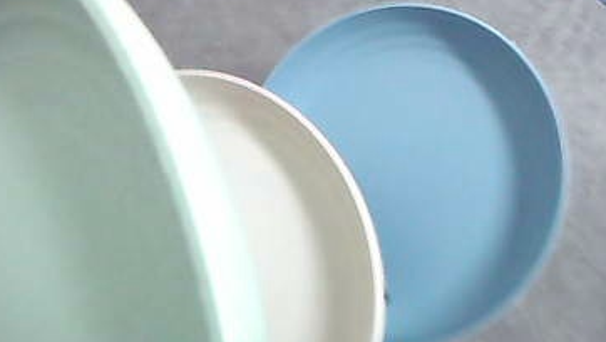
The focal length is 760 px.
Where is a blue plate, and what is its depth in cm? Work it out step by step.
Pixel: (436, 109)
Opposite edges: (370, 9), (505, 303)
Size in pixels = √((505 − 370)² + (303 − 9)²) = 324 px
Real size ≈ 18.0 cm
Depth = focal length × real size / size in pixels = 760 × 18.0 / 324 = 42.2 cm
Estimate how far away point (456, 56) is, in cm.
43.3
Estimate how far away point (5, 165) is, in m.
0.198
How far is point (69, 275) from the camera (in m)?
0.187
